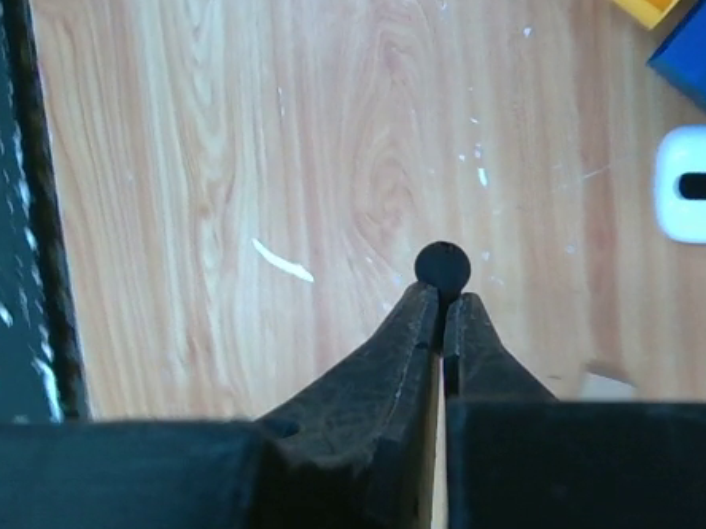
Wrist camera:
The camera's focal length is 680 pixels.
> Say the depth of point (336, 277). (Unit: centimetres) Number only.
34.3
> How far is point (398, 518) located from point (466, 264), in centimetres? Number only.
8.6
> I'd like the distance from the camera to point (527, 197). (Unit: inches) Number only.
12.4
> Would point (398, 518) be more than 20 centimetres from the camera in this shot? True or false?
False
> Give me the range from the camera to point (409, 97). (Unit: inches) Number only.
12.5
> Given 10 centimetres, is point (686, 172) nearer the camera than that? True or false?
False
